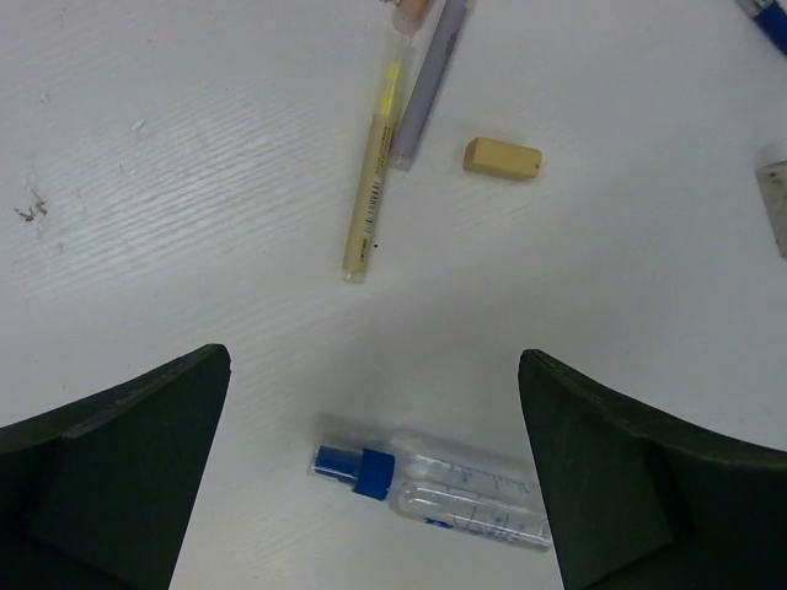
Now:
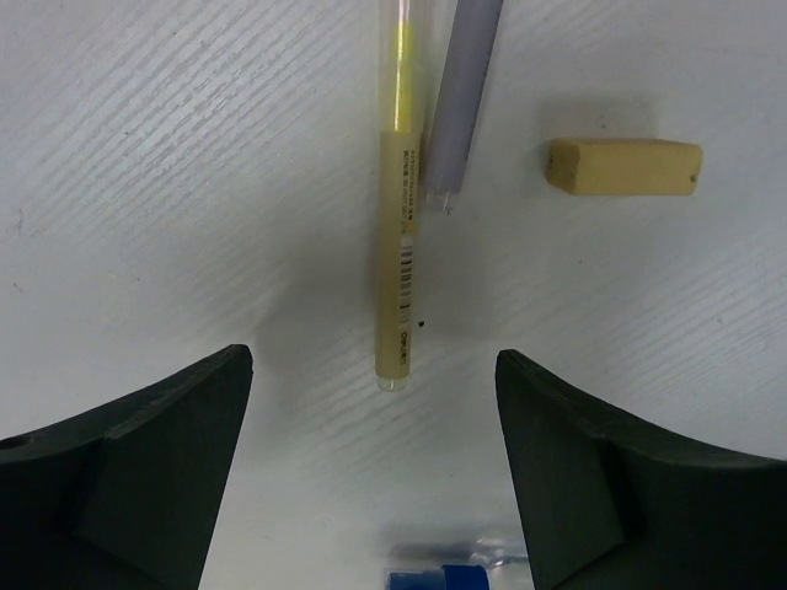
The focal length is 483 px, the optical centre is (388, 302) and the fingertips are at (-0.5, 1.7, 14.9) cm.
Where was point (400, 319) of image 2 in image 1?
[365, 228]
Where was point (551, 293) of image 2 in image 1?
[460, 237]
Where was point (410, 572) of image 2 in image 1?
[335, 447]
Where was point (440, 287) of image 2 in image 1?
[392, 219]
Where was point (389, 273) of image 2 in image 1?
[362, 195]
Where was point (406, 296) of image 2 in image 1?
[371, 214]
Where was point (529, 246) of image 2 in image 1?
[448, 204]
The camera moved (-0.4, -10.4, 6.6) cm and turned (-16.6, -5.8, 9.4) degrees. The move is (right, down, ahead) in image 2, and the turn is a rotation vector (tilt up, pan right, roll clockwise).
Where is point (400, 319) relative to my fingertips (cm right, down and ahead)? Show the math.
Same point in image 1: (365, 228)
Lens distortion: small
Corrected for the turn = (365, 228) rotated by (16.6, 5.8, -9.4) degrees = (389, 76)
Shift in y = 76 - 319 = -243 px
Pixels from centre = 76 - 302 = -226 px
Depth = (focal length × move down - pixels from centre × move ahead) / shift = (483 × (-10.4) - (-226) × 6.6) / (-243) = (-5023.2 - (-1491.6)) / (-243) = -3531.6 / (-243) = 14.5 cm
Right of the camera = (x - centre x) × depth / focal length = (400 - 388) × 14.5 / 483 = 0.4 cm
Down from the camera = (y - centre y) × depth / focal length = (319 - 302) × 14.5 / 483 = 0.5 cm
Offset = (right, down, depth) - fingertips = (0.4, 0.5, 14.5) - (-0.5, 1.7, 14.9) = (0.9, -1.2, -0.4) cm
Between the fingers? maybe
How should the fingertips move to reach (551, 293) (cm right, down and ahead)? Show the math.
Same point in image 1: (460, 237)
Lens distortion: small
Corrected for the turn = (460, 237) rotated by (16.6, 5.8, -9.4) degrees = (495, 65)
Shift in y = 65 - 293 = -228 px
Pixels from centre = 65 - 302 = -237 px
Depth = (focal length × move down - pixels from centre × move ahead) / shift = (483 × (-10.4) - (-237) × 6.6) / (-228) = (-5023.2 - (-1564.2)) / (-228) = -3459 / (-228) = 15.2 cm
Right of the camera = (x - centre x) × depth / focal length = (551 - 388) × 15.2 / 483 = 5.1 cm
Down from the camera = (y - centre y) × depth / focal length = (293 - 302) × 15.2 / 483 = -0.3 cm
Offset = (right, down, depth) - fingertips = (5.1, -0.3, 15.2) - (-0.5, 1.7, 14.9) = (5.6, -2.0, 0.3) cm
Between the fingers? no
